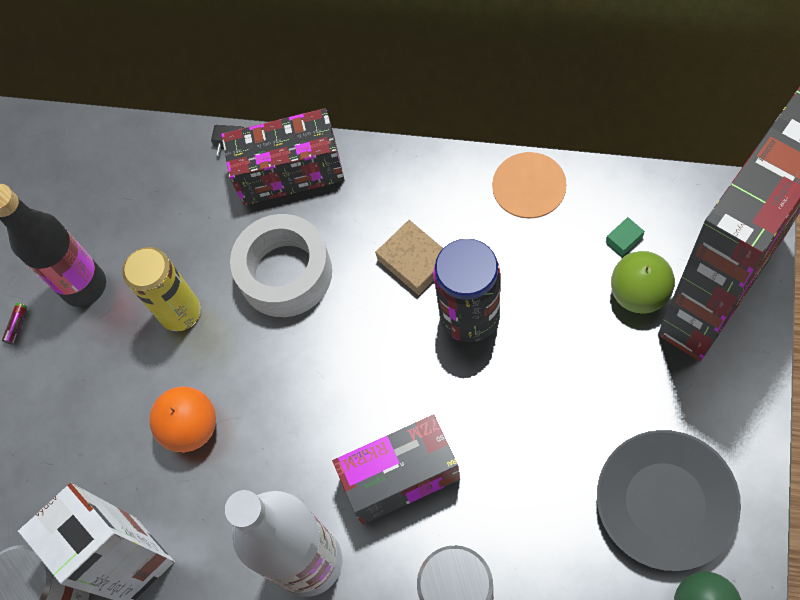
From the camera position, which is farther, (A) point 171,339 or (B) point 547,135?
(B) point 547,135

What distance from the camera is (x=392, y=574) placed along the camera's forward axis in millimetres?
1075

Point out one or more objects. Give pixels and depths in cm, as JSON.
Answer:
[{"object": "box", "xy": [282, 157], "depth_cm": 120.3}]

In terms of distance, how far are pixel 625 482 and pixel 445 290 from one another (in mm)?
289

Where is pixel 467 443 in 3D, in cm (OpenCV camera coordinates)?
(7.6, 16.2, 112.2)

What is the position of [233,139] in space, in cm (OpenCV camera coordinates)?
(-20.4, -19.7, 121.9)

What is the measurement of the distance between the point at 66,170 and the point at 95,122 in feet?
0.258

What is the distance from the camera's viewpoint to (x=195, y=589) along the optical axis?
1088 mm

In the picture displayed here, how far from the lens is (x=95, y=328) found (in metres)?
1.220

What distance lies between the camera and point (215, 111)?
158.6 cm

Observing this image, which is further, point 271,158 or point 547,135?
point 547,135

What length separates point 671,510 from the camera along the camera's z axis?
1070mm

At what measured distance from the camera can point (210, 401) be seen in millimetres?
1130

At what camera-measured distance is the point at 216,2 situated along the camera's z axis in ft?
4.342

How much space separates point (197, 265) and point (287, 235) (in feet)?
0.408

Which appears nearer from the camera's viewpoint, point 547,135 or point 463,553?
point 463,553

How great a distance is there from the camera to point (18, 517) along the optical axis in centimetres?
113.7

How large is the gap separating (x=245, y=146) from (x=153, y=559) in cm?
49.5
